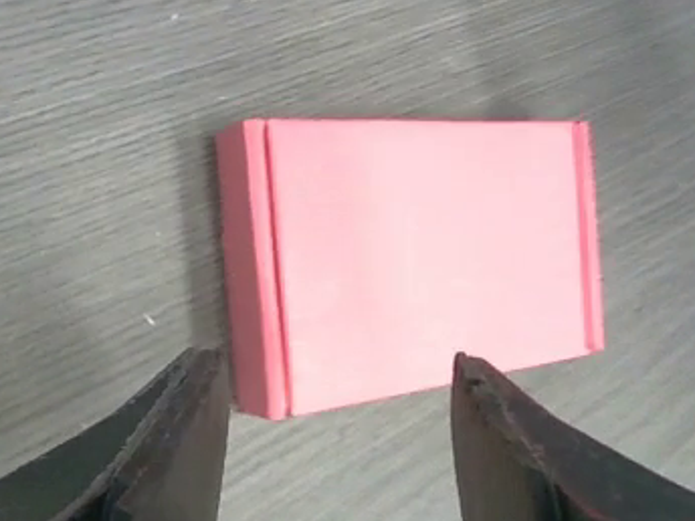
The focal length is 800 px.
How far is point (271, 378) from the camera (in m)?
0.213
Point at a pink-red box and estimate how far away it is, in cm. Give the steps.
Pixel: (390, 247)
Edge pixels: (402, 122), (420, 387)
Apparent span = √((420 - 402)² + (387 - 122)²) = 266 px
True span ≈ 7.9 cm
Distance = focal length × true span / apparent span = 800 × 7.9 / 266 = 23.8 cm
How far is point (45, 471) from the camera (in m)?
0.087
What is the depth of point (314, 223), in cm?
21.9
